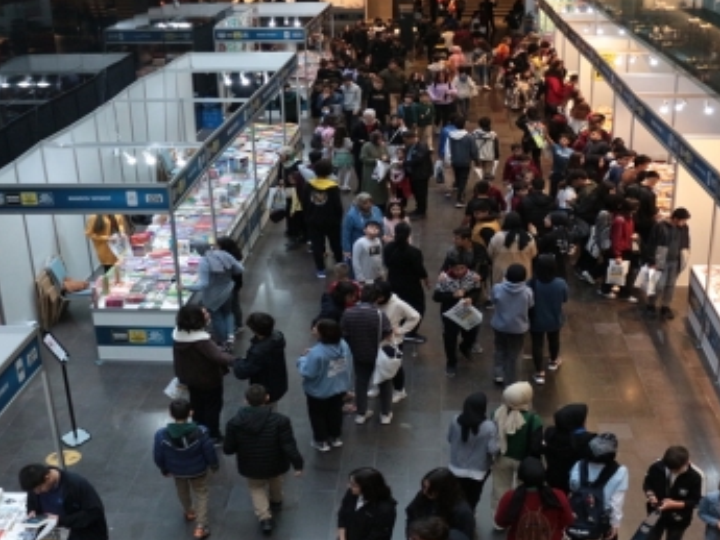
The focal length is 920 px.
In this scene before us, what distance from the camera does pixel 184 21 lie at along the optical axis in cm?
2218

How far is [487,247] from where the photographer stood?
9.89m

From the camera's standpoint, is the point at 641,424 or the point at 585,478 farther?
the point at 641,424

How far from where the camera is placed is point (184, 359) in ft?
25.8

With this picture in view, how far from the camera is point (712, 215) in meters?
10.3

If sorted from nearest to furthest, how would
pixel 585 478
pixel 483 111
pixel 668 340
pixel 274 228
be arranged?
pixel 585 478 → pixel 668 340 → pixel 274 228 → pixel 483 111

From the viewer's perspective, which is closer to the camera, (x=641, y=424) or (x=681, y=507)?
(x=681, y=507)

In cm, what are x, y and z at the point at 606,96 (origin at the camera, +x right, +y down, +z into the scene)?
(503, -355, 1845)

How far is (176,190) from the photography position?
926 cm

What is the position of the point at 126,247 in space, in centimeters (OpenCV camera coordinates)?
(-285, -28, 1174)

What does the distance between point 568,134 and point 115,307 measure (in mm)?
7269

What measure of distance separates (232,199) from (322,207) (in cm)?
213

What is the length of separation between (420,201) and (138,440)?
657 centimetres

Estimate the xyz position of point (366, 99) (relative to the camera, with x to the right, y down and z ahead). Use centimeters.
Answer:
(15, -348, 1886)

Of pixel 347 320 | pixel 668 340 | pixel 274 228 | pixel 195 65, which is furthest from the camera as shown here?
pixel 195 65

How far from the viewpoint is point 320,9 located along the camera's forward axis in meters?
23.9

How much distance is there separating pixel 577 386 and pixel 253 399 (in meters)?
3.85

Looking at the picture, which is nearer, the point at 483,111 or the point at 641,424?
the point at 641,424

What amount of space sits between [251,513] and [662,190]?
311 inches

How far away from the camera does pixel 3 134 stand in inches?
475

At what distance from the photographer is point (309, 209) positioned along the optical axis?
39.3ft

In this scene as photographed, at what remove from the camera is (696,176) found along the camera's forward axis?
30.7ft

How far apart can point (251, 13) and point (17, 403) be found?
1604 cm
